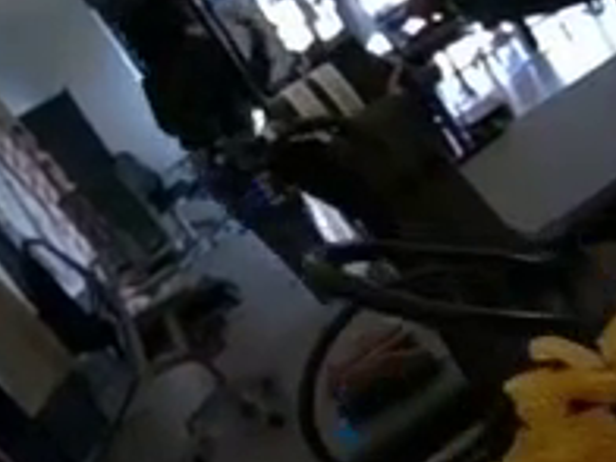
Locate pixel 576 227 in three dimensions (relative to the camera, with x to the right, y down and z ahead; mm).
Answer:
(271, -5, 1016)

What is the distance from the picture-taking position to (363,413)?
1099mm

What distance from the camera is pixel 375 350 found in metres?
1.21

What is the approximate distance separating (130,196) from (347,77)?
4776mm

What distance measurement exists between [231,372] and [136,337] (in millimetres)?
582

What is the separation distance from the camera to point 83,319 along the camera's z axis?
15.743ft

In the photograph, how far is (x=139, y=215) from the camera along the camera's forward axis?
17.337 feet

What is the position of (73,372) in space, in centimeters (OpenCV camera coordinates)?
(-96.2, 61.5, 467.2)

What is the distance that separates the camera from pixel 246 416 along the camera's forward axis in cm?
431.3

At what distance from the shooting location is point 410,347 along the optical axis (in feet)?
3.82

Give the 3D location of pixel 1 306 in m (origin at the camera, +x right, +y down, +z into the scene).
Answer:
(-1.208, 0.325, 4.576)

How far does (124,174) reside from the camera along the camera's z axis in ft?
17.38

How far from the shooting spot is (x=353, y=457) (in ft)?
3.43

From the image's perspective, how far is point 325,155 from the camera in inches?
20.96
